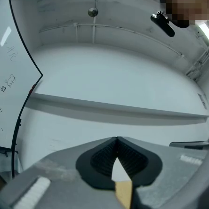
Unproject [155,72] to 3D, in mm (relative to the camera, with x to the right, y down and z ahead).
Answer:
(904, -585, 1009)

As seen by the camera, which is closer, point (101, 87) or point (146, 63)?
point (101, 87)

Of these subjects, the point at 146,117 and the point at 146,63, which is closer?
the point at 146,117

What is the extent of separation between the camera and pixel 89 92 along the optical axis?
698mm

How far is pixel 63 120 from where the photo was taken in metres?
0.70

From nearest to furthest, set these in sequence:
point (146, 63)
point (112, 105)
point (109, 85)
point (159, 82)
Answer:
point (112, 105) < point (109, 85) < point (159, 82) < point (146, 63)

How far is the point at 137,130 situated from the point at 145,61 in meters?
1.33

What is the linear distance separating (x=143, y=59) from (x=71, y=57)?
1394mm

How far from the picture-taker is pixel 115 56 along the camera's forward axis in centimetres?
110.1

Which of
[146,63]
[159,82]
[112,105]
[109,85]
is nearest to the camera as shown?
[112,105]

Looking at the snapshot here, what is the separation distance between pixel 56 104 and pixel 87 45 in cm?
137.6

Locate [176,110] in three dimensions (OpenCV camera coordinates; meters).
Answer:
(0.965, 0.096, 0.670)

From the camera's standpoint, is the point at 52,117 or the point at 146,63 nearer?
the point at 52,117

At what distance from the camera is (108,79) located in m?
0.80

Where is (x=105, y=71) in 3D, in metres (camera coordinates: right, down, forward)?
(0.009, -0.424, 0.864)

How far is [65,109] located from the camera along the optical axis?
761 millimetres

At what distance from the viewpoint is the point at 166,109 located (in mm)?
665

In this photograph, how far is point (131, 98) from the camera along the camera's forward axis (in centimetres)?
70.2

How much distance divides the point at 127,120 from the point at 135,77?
0.58 m

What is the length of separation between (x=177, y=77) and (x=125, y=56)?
132.7 cm

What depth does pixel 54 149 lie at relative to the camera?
566mm

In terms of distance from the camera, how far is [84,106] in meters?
0.77

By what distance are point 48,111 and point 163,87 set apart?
1589 mm
